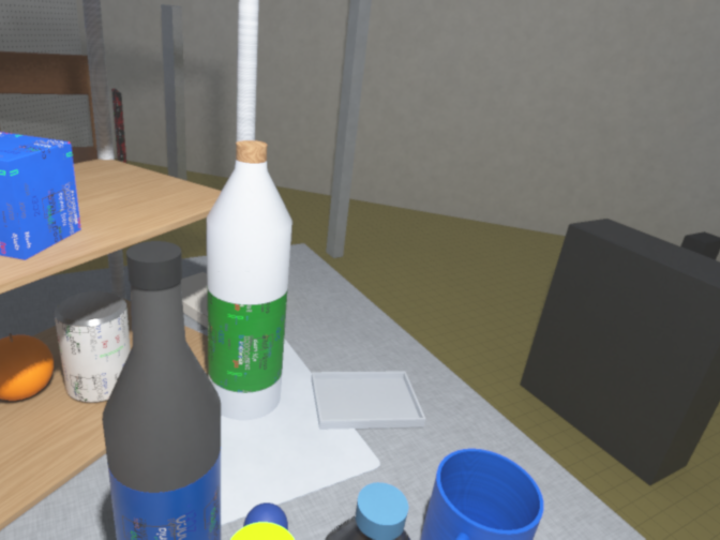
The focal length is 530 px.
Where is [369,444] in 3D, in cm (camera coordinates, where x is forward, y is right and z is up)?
(59.8, 0.9, -19.8)

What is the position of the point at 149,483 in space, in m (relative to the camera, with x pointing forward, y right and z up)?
(0.322, -0.132, -0.134)

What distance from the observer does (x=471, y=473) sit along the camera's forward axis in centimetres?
48.6

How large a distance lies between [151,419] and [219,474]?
83 mm

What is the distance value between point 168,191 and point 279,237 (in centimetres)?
18.1

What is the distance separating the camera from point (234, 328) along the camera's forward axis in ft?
1.80

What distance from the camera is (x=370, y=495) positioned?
312 millimetres

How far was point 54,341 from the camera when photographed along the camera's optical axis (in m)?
0.68

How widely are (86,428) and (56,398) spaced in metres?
0.07

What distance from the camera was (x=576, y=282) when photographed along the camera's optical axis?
1.61 metres

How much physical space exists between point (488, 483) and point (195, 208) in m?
0.41

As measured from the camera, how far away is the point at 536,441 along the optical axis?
161.2cm

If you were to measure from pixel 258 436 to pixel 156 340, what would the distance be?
31.5cm

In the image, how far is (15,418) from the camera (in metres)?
0.55

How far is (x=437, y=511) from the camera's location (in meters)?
0.43

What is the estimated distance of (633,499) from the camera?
1.46 metres

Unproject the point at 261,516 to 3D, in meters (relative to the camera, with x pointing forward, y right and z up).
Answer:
(0.448, -0.085, -0.213)
